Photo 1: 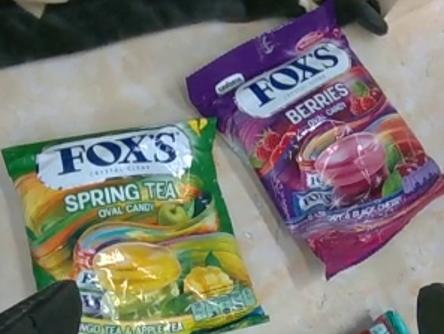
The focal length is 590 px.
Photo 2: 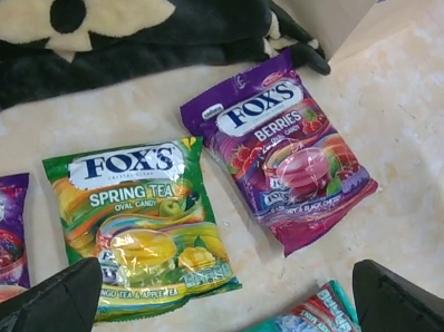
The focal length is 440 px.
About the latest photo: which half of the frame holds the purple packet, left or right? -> Right.
